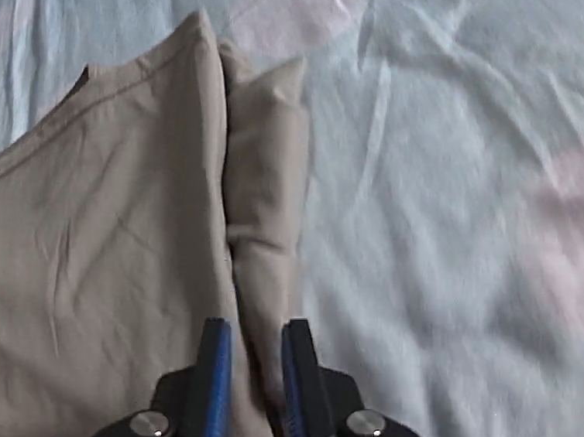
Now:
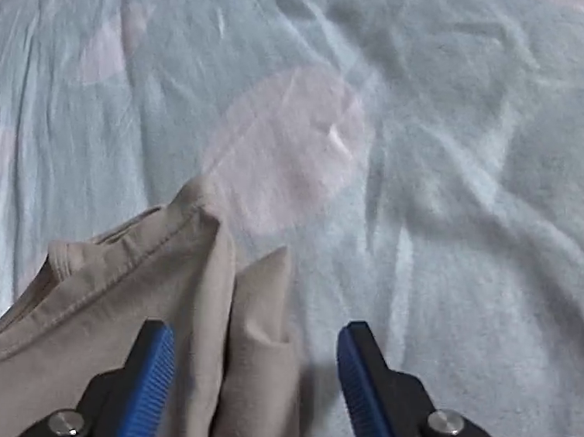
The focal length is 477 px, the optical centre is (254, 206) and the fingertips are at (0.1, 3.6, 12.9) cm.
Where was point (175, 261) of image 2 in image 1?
[183, 72]
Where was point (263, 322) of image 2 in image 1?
[286, 91]
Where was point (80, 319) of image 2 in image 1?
[81, 121]
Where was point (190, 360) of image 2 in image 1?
[201, 130]
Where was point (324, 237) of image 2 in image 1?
[327, 61]
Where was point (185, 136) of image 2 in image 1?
out of view
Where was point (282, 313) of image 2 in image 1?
[299, 90]
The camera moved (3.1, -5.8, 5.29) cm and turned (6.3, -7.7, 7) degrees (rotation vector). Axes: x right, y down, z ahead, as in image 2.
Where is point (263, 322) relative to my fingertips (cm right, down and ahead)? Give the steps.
Same point in image 1: (286, 91)
Lens distortion: small
With the camera's turn undone = (286, 91) rotated by (-6.3, 7.7, -7) degrees = (339, 137)
Disparity in y = 137 − 322 = -185 px
Pixels from centre = 137 − 206 = -69 px
Depth = (focal length × move down − pixels from centre × move ahead) ÷ disparity = (477 × (-5.8) − (-69) × 5.29) ÷ (-185) = (-2766.6 − (-365.01)) ÷ (-185) = -2401.59 ÷ (-185) = 13.0 cm
Right of the camera = (x − centre x) × depth ÷ focal length = (263 − 254) × 13.0 ÷ 477 = 0.2 cm
Down from the camera = (y − centre y) × depth ÷ focal length = (322 − 206) × 13.0 ÷ 477 = 3.2 cm
Offset = (right, down, depth) − fingertips = (0.2, 3.2, 13.0) − (0.1, 3.6, 12.9) = (0.1, -0.4, 0.1) cm
Between the fingers? yes
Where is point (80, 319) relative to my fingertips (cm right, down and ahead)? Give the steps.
Same point in image 1: (81, 121)
Lens distortion: too large to triangulate
Depth ≈ 19.4 cm
Right of the camera ≈ -7.6 cm
Down from the camera ≈ 4.9 cm
Offset = (right, down, depth) − fingertips = (-7.6, 4.9, 19.4) − (0.1, 3.6, 12.9) = (-7.7, 1.3, 6.5) cm
Between the fingers? no
